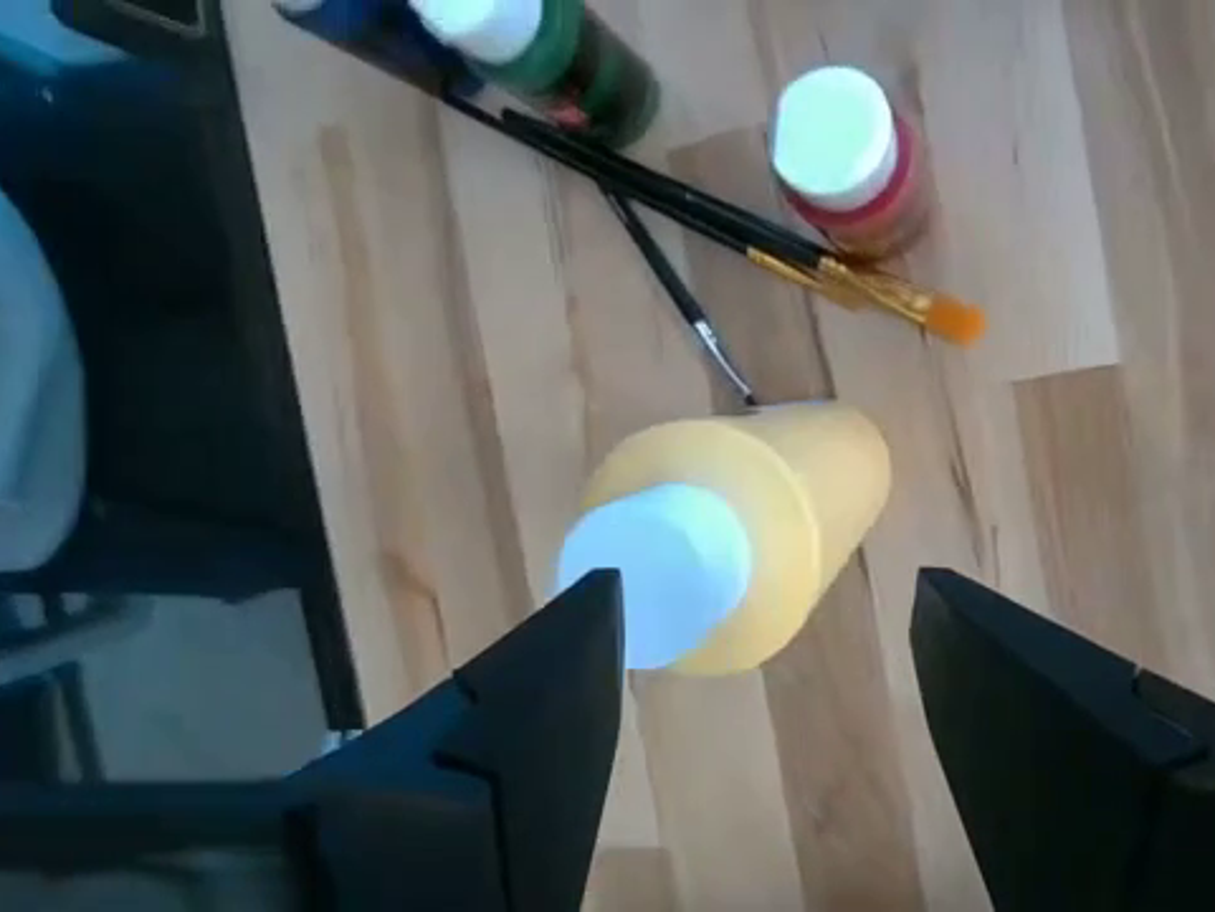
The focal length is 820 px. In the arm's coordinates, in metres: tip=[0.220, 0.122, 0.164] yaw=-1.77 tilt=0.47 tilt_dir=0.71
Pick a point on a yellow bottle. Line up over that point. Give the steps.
Yellow bottle: pixel (725, 538)
Where the gripper would land: (933, 475)
Gap right in the picture ≈ -0.016 m
Gap up in the picture ≈ 0.003 m
Picture right, in the arm's axes = (cos(yaw), sin(yaw)) = (cos(-1.77), sin(-1.77)) = (-0.198, -0.980)
Picture up, in the arm's axes = (-sin(yaw), cos(yaw)) = (0.980, -0.198)
Move = gap right · picture right + gap up · picture up = -0.016 · (-0.198, -0.980) + 0.003 · (0.980, -0.198) = (0.006, 0.015) m
Goal = tip + move = (0.220, 0.122) + (0.006, 0.015) = (0.226, 0.137) m
Distance to move = √(0.006² + 0.015²) = 0.016 m
Lined up to begin with (within 0.02 m)? 0.016 < 0.02, so yes
